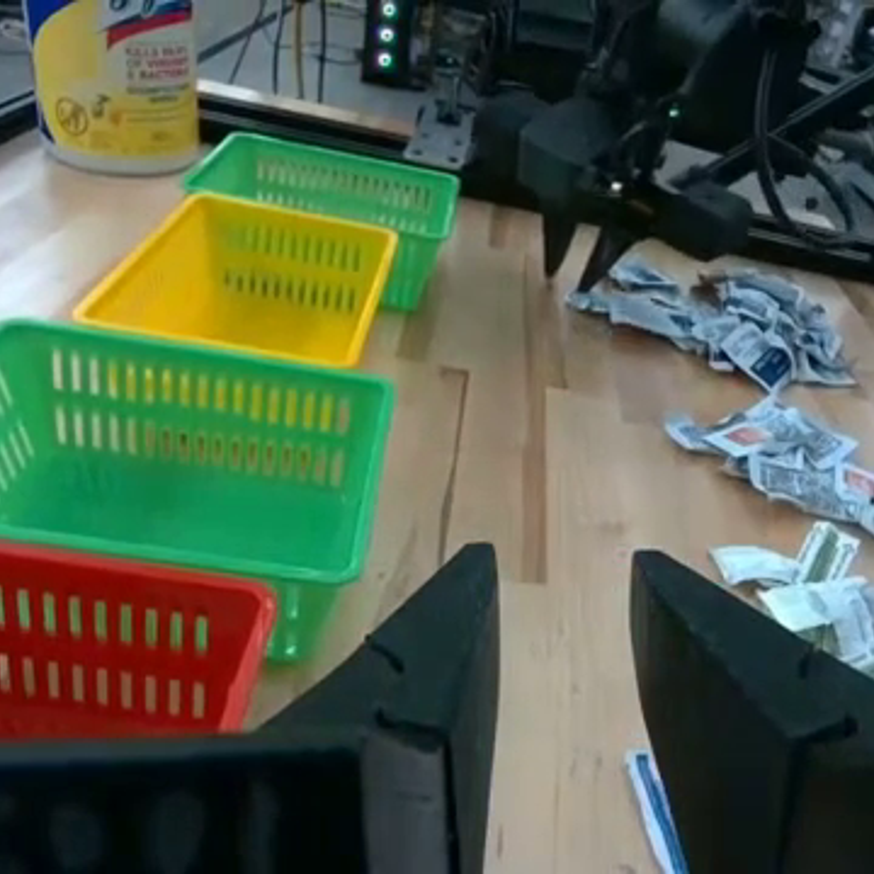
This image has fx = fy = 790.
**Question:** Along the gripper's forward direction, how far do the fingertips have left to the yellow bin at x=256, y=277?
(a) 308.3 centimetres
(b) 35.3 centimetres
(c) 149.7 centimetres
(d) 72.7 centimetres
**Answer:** (b)

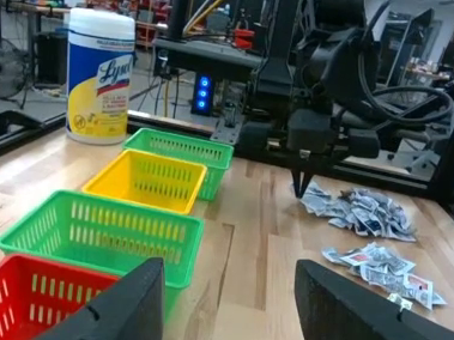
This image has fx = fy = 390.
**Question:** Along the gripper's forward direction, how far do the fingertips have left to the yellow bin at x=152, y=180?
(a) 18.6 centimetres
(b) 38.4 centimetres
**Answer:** (b)

